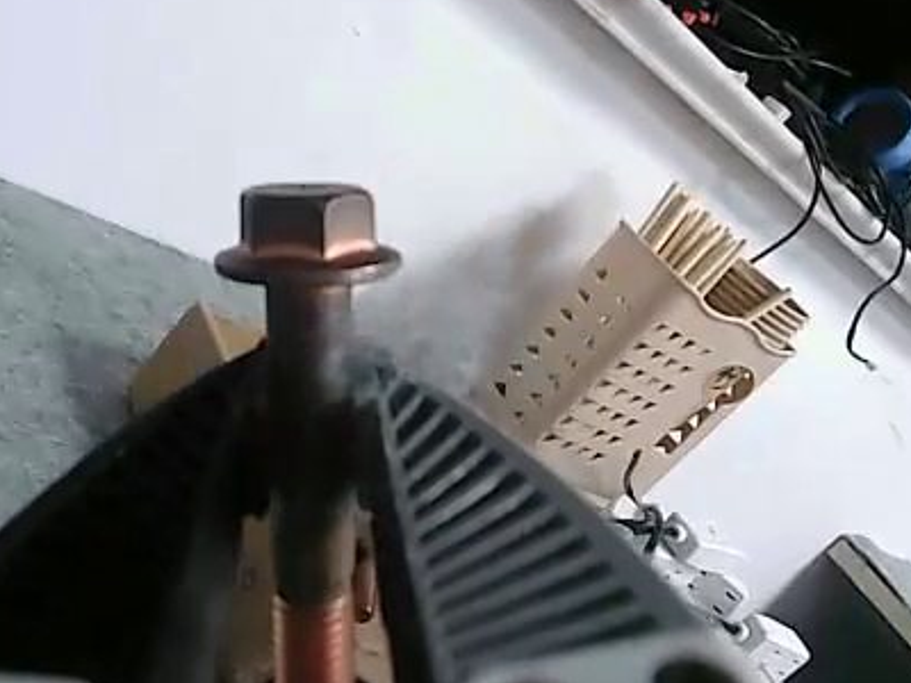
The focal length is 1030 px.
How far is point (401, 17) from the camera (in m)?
0.524
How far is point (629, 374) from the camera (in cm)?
57.0
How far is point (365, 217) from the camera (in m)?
0.116
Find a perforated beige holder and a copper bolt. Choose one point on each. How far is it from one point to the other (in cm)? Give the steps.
Perforated beige holder: at (668, 328), depth: about 56.1 cm
Copper bolt: at (313, 636), depth: about 11.7 cm
Offset in the image plane: about 18.2 cm
Depth offset = 56.1 - 11.7 = 44.4 cm
Total distance = sqrt(offset in the image plane^2 + depth offset^2) = sqrt(18.2^2 + 44.4^2) = 48.0 cm
